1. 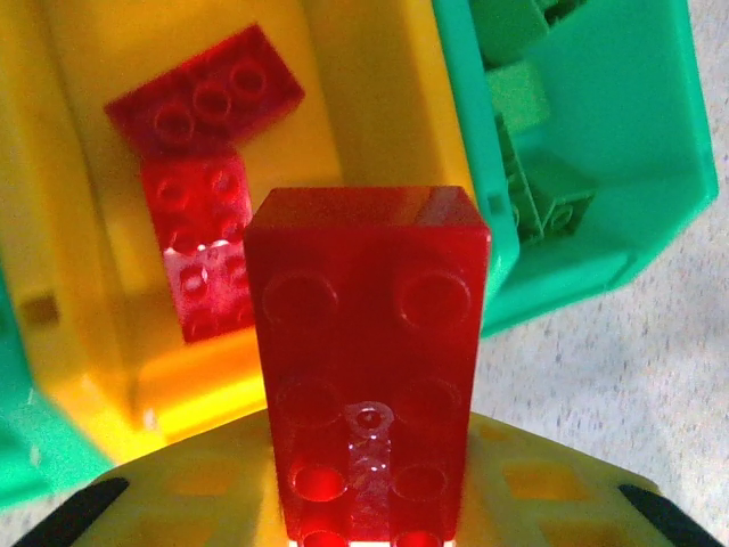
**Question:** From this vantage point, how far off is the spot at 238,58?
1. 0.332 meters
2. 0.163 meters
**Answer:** 2

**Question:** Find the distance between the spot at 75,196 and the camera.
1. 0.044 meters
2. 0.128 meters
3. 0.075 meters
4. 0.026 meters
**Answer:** 2

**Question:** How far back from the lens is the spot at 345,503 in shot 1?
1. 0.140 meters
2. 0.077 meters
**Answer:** 2

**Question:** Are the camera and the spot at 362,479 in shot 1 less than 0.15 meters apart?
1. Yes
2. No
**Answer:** 1

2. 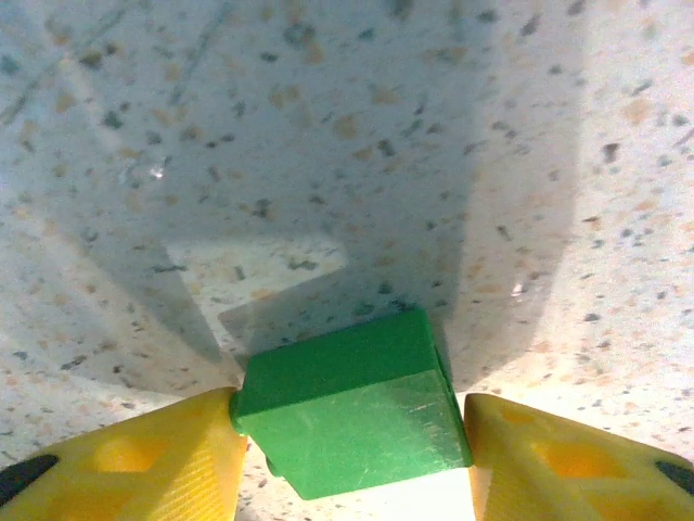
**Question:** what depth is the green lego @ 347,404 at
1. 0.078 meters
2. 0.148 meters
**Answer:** 1

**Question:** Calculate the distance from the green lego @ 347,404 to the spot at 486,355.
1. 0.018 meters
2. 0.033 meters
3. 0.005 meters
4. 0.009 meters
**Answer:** 2

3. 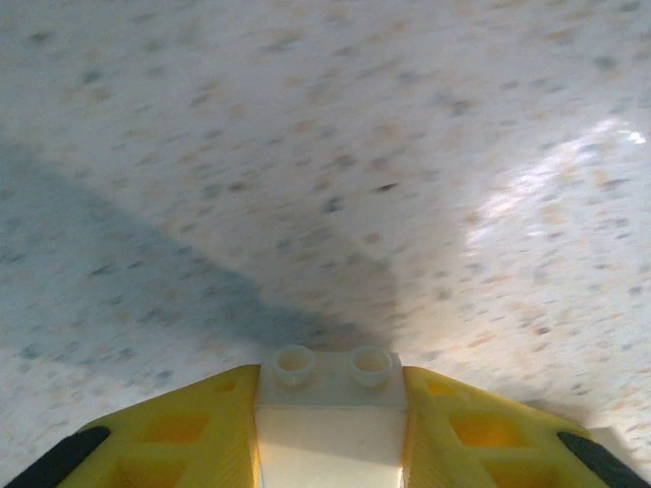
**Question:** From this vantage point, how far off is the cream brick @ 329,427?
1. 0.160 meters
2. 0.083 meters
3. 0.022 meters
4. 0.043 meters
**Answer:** 2

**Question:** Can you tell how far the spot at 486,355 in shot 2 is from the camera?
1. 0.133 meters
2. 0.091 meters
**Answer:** 2

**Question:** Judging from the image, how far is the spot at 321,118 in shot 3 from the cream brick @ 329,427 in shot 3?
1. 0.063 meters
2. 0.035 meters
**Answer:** 1

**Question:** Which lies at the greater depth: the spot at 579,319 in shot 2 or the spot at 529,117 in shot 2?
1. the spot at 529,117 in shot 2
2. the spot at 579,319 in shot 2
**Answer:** 2

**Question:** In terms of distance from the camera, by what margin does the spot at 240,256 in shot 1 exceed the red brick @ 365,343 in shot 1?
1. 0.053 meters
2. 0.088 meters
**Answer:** 2

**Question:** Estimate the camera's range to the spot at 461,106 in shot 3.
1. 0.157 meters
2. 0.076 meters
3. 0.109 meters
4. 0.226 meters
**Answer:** 2

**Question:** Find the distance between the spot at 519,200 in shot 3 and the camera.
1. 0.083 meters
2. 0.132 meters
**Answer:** 1

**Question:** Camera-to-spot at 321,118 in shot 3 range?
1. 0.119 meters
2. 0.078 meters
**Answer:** 2

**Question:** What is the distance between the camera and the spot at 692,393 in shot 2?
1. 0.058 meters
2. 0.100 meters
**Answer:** 2

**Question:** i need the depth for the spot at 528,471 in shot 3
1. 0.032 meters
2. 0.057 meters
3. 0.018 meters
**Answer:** 2

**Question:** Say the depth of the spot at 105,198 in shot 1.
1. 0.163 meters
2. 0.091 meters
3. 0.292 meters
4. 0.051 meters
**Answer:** 1

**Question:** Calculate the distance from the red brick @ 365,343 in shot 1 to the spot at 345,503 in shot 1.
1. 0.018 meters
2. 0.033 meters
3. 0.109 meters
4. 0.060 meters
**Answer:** 2

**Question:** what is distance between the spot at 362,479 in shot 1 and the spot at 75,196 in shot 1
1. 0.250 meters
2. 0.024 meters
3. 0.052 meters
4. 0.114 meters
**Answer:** 4

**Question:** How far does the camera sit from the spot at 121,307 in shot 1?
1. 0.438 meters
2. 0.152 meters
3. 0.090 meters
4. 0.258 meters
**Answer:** 2

